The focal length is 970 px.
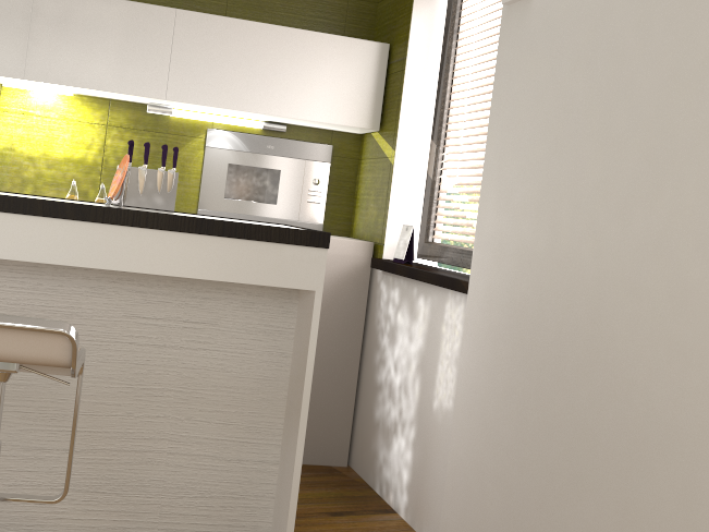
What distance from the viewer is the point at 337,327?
15.2 feet

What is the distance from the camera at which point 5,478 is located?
3.14 meters

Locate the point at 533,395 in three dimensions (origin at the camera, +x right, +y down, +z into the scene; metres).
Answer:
(0.51, 0.37, 2.85)

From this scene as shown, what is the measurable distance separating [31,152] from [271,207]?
1.23m

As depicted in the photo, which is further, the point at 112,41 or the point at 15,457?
the point at 112,41

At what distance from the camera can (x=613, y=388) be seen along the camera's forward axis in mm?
2468

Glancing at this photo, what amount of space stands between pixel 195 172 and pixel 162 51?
0.68 metres

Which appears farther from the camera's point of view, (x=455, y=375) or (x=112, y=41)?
(x=112, y=41)

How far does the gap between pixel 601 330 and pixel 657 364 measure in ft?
0.82

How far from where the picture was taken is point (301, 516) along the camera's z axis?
3.86 metres

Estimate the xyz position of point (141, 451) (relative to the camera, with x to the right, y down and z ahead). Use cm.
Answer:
(-72, 63, 326)

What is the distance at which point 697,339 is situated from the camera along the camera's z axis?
2.18 m

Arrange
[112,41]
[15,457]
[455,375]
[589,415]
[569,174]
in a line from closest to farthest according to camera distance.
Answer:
[589,415] < [569,174] < [15,457] < [455,375] < [112,41]

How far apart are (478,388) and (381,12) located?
2.46 m

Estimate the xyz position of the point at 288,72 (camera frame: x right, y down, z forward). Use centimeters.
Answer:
(-32, -93, 459)

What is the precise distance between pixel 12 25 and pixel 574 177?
273 centimetres

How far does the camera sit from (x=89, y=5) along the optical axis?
169 inches

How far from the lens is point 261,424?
3378mm

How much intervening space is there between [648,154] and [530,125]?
0.65m

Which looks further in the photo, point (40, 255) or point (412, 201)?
point (412, 201)

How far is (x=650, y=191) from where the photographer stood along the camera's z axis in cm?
239

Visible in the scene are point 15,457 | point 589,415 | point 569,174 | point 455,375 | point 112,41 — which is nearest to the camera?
point 589,415

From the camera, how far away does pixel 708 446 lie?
83.4 inches
